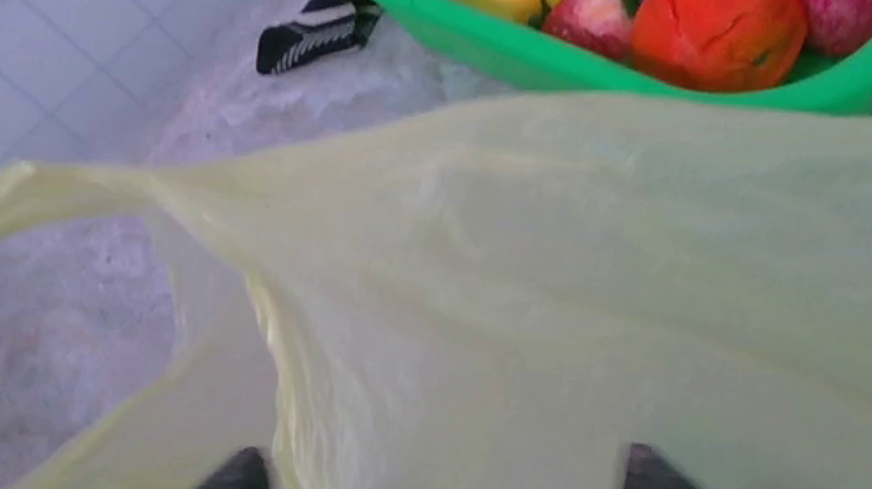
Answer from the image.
Query: Point to the bag, then give the depth in cm.
Result: x=604, y=300, 26.6cm
